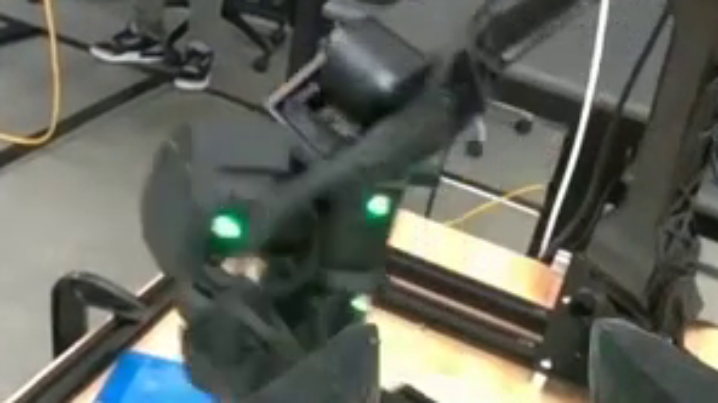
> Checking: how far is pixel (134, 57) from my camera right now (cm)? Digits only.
321.7
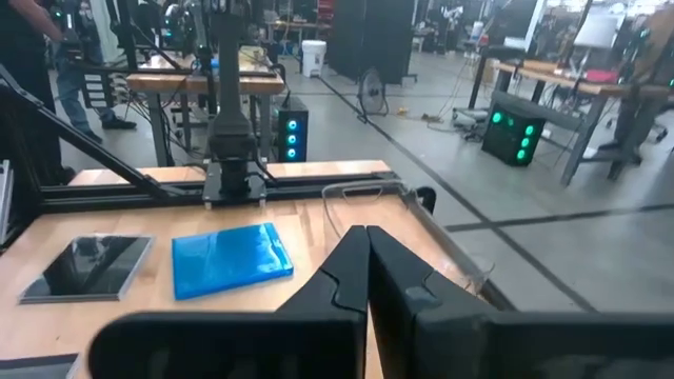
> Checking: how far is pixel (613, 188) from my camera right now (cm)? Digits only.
319.6
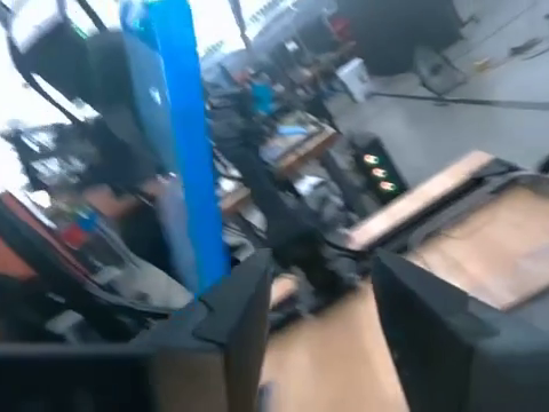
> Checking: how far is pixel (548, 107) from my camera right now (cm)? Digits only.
255.0
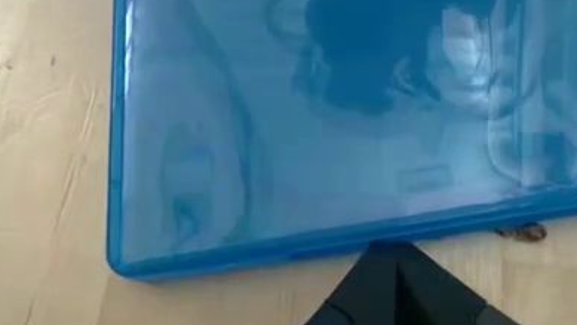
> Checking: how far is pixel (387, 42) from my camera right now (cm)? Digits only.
13.0
